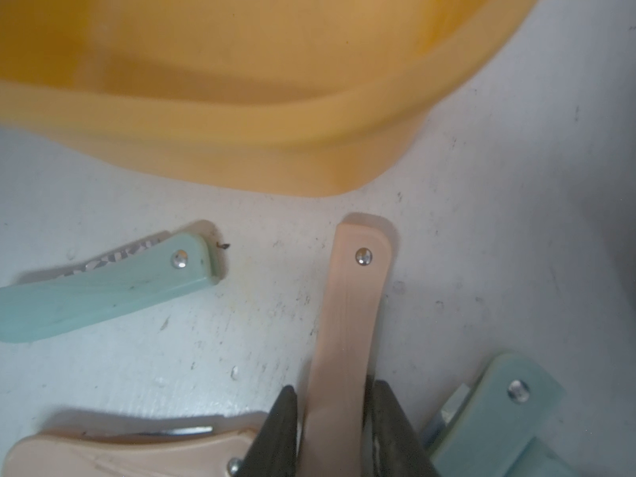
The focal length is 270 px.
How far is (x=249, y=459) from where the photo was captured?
0.06 m

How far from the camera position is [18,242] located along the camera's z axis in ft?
0.37

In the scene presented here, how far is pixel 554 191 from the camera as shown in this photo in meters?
0.10

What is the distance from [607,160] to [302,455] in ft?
0.47

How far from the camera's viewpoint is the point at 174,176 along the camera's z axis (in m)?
0.10

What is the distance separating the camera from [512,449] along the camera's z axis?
84mm

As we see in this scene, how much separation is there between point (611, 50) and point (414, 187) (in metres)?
0.09

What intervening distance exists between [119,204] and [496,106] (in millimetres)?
158

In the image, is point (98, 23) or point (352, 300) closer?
point (352, 300)

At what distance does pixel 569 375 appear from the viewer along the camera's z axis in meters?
0.09

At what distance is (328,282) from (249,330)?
0.119 ft

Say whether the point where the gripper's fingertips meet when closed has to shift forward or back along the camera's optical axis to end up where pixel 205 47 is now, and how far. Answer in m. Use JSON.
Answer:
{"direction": "forward", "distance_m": 0.021}

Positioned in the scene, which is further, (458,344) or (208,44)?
(208,44)

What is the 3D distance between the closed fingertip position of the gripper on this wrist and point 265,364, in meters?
0.02

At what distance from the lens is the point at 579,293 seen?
9.6 centimetres

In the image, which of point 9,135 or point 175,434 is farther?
point 9,135

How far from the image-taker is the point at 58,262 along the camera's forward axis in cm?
11.0

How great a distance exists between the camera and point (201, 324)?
10.1 centimetres

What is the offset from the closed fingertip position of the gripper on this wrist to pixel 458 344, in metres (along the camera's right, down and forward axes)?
(0.047, -0.019, 0.001)

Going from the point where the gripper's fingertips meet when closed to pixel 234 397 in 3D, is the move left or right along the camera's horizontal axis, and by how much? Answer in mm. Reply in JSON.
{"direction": "left", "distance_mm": 32}

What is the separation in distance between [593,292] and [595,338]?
0.047ft

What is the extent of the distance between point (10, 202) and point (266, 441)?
0.15 m

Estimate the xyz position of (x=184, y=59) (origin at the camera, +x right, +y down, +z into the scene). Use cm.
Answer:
(-5.8, -7.1, 11.3)

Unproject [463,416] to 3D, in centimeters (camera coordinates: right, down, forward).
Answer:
(4.6, 5.2, 8.5)

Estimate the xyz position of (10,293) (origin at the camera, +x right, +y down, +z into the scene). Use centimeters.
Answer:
(-12.4, 2.1, 10.1)
